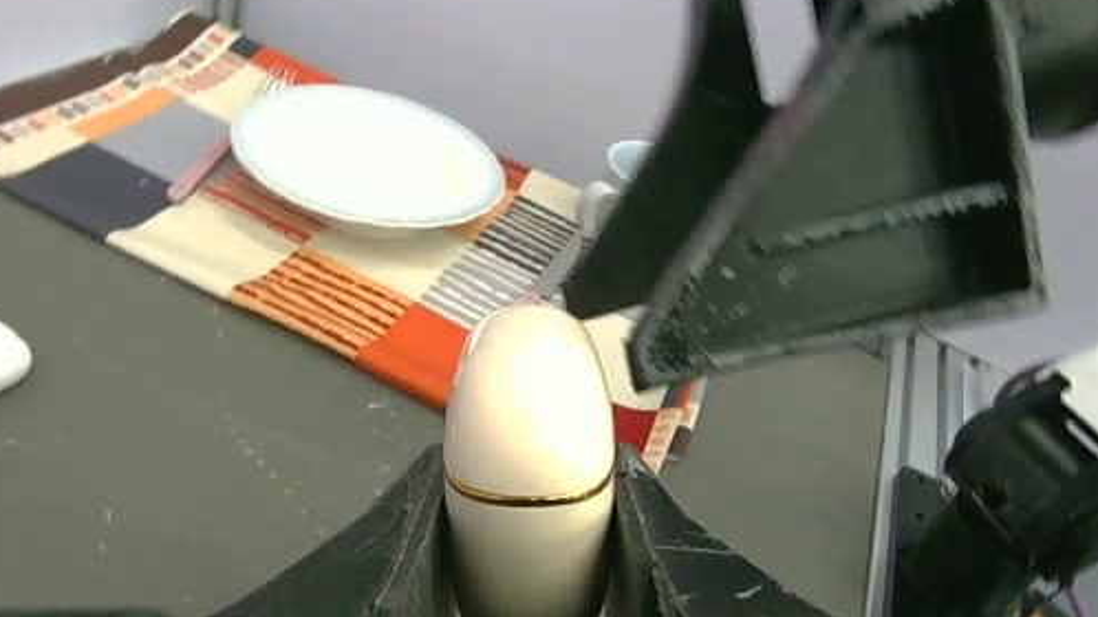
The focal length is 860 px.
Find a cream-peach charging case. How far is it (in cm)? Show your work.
Pixel: (528, 417)
Edges: (444, 480), (614, 480)
Apparent span = 614 - 444 = 170 px
Real span ≈ 2.3 cm
Depth = focal length · real span / apparent span = 860 · 2.3 / 170 = 11.6 cm
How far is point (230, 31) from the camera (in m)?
0.796
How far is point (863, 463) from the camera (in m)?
0.617
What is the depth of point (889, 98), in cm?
16.6
